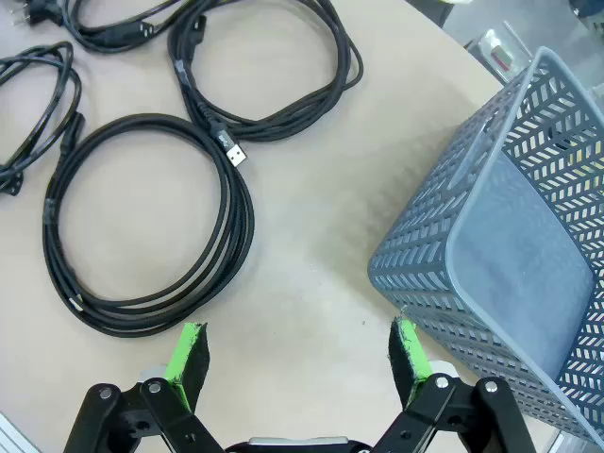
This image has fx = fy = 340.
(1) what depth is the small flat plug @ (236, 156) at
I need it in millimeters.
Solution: ~239 mm
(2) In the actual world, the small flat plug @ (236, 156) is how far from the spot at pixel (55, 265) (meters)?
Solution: ~0.162 m
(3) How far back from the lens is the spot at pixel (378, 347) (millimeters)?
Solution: ~259 mm
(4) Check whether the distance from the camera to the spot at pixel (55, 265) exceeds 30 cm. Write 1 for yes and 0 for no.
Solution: 0
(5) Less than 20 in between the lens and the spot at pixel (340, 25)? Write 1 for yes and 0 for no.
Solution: 1
